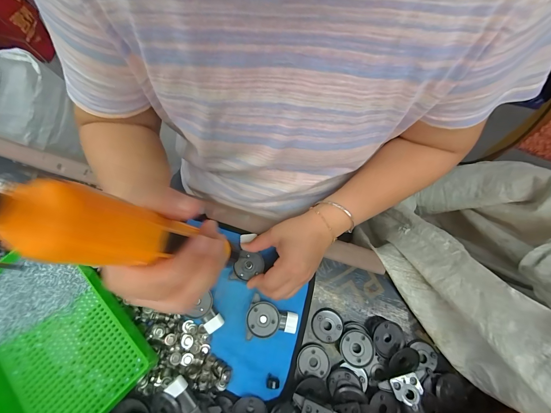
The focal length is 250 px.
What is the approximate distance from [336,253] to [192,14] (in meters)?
0.318

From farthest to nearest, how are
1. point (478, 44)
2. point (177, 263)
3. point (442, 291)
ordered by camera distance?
1. point (442, 291)
2. point (478, 44)
3. point (177, 263)

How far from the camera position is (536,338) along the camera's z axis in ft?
0.773

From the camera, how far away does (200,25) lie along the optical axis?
0.195m

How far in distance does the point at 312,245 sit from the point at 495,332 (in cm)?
20.3

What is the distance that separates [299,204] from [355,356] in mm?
212

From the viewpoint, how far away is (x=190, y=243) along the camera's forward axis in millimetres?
151

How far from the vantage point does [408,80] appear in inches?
8.14

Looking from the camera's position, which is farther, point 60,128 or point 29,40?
point 29,40

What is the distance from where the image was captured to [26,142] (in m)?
0.585

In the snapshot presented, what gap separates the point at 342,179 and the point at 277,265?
17.0cm

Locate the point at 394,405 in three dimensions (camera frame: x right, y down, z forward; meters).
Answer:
(0.148, 0.248, 0.311)

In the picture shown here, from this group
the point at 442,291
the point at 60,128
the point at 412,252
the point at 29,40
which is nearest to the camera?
the point at 442,291

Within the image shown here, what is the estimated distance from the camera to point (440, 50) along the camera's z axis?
18.4 centimetres

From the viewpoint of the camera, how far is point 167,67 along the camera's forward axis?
0.221 meters

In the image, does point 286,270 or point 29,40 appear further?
point 29,40

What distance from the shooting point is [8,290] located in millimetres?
328

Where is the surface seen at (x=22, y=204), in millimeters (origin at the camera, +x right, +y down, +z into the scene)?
(-94, -1, 93)

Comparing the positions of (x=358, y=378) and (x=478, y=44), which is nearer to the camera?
(x=478, y=44)

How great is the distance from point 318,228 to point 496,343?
210mm

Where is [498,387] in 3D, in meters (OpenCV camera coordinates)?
(0.255, 0.206, 0.285)

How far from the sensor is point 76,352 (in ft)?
1.013

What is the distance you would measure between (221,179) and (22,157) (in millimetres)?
339
